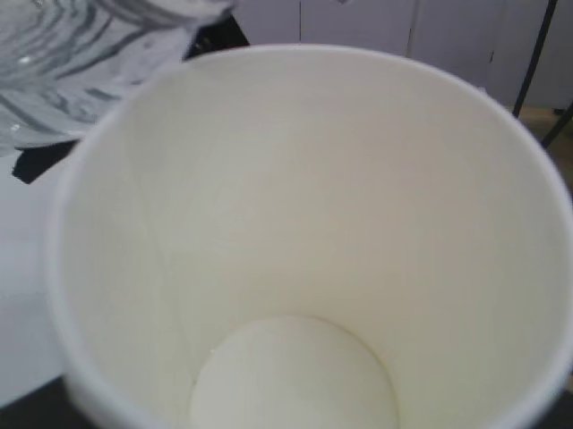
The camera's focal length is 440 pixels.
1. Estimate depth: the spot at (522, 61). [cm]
177.1 centimetres
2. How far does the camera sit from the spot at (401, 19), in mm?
1690 millimetres
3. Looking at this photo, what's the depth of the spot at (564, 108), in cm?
189.8 centimetres
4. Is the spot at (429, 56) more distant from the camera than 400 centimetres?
no
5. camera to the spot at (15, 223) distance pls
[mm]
342 millimetres
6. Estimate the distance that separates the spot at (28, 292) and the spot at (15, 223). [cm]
7.9 centimetres
